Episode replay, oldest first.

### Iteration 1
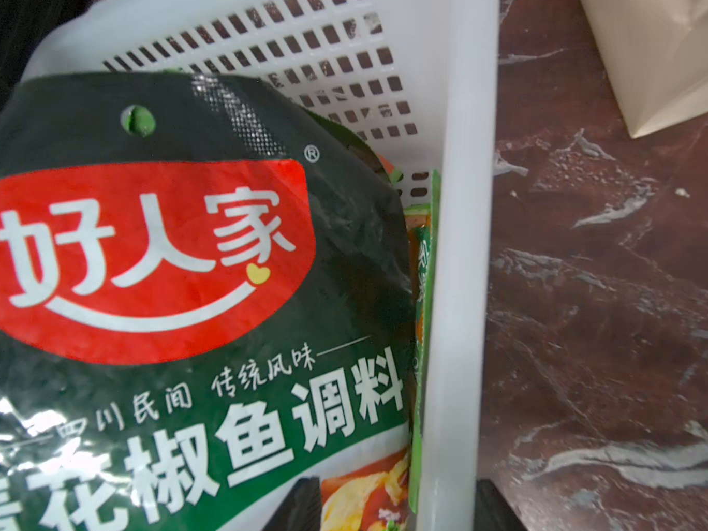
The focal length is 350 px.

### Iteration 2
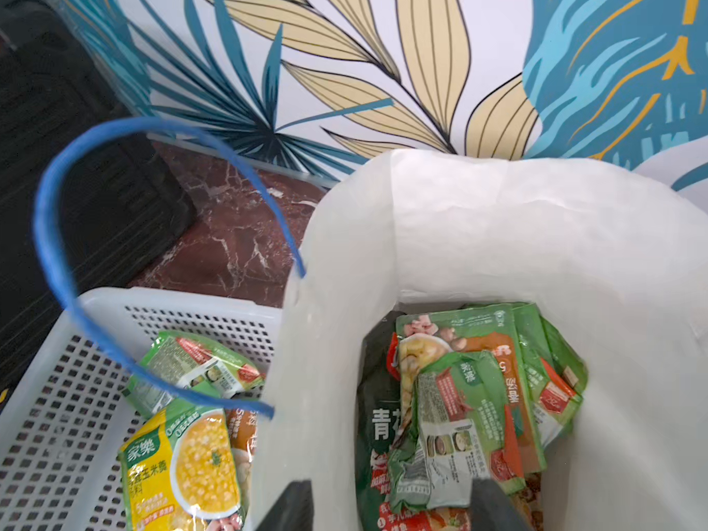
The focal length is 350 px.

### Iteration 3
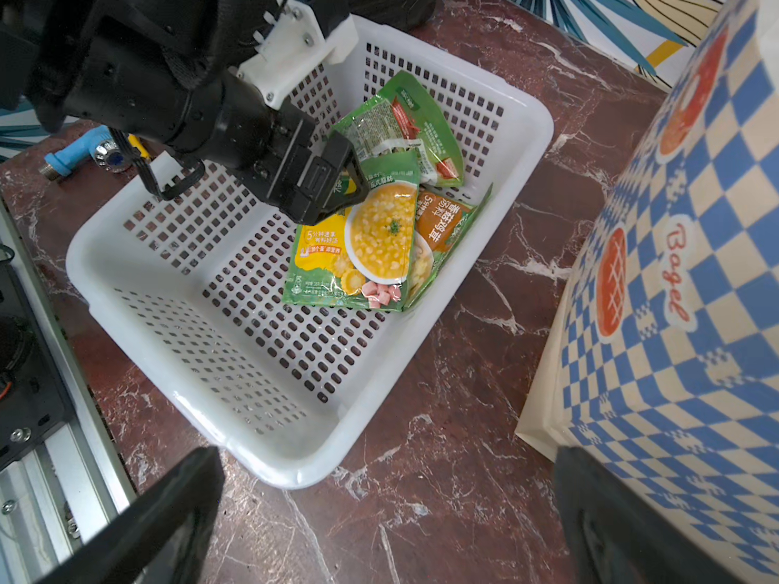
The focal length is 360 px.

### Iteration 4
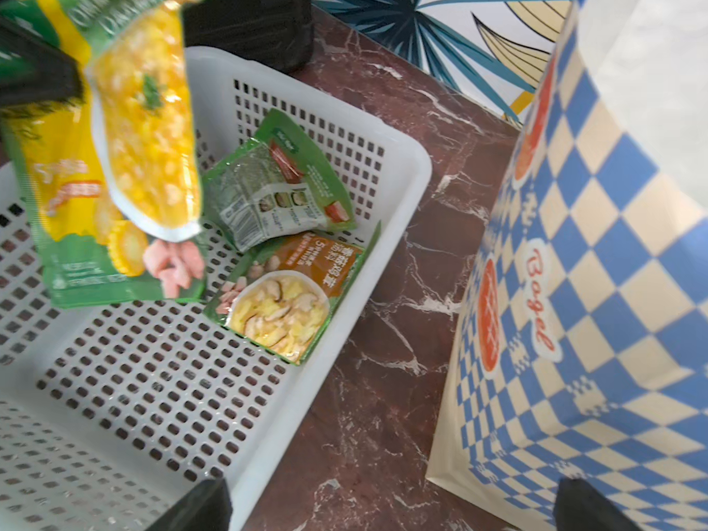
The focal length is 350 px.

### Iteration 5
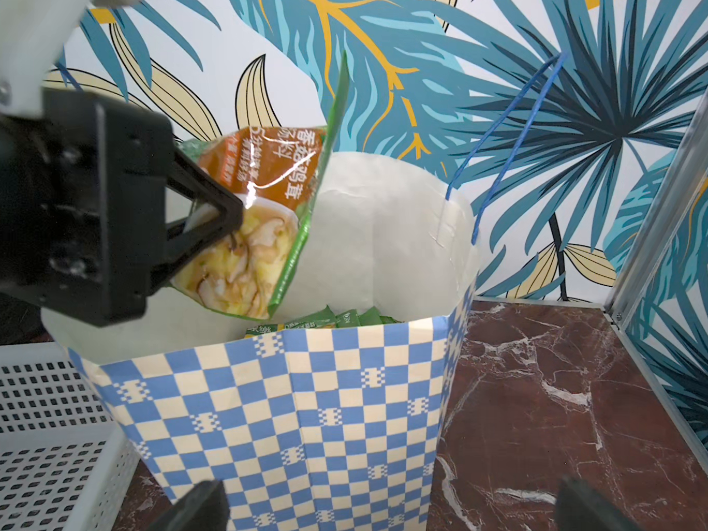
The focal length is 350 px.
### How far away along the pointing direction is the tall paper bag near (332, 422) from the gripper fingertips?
7.6 centimeters

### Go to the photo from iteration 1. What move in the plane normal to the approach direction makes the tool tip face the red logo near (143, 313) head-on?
Left by 6.6 centimeters, up by 4.3 centimeters

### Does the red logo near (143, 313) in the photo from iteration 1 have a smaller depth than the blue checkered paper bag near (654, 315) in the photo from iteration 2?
Yes

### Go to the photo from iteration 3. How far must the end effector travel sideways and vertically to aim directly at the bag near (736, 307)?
Right by 10.0 centimeters, up by 3.2 centimeters

